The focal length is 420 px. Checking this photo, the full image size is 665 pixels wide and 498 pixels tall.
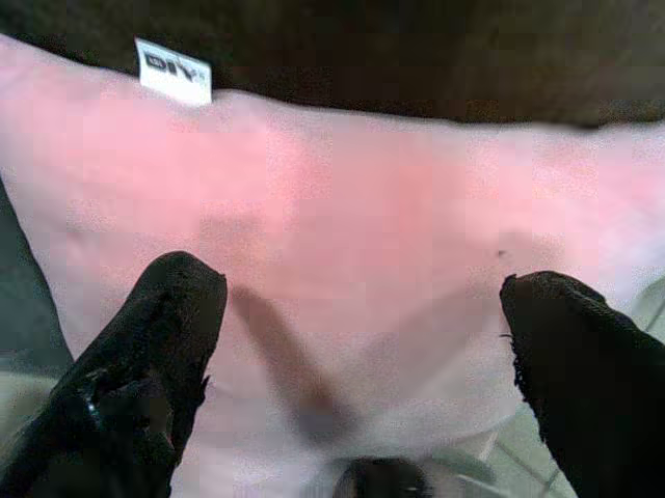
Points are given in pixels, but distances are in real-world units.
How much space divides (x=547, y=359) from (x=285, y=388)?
100 mm

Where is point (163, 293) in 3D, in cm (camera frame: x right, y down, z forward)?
(-3.0, 0.9, 7.6)

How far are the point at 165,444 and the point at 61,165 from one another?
115 millimetres

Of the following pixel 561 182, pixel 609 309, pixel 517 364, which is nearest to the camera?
pixel 609 309

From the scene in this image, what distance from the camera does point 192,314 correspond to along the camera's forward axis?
0.079 meters

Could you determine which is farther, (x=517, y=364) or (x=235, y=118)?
(x=235, y=118)

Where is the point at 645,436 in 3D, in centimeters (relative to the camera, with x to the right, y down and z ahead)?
(4.5, 2.7, 6.1)

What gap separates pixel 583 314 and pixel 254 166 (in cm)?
9.9

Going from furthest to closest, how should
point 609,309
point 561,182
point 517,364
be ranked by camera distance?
point 561,182
point 517,364
point 609,309

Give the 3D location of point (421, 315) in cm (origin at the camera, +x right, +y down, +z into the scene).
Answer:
(3.0, 2.4, 14.1)

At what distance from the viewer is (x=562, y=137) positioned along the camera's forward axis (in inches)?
5.26

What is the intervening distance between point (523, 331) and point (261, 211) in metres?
0.083

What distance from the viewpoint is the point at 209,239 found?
138 mm

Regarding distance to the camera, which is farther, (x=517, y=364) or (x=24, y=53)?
(x=24, y=53)

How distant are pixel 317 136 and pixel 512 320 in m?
0.078

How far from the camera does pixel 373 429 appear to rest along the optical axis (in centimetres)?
16.5

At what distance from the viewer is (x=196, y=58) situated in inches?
5.09

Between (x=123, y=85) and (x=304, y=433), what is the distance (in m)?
0.147

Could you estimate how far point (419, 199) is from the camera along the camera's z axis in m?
0.131

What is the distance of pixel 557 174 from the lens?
0.429 feet

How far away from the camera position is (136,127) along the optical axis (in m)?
0.139

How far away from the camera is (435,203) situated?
0.431 ft

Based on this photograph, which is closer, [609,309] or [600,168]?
[609,309]
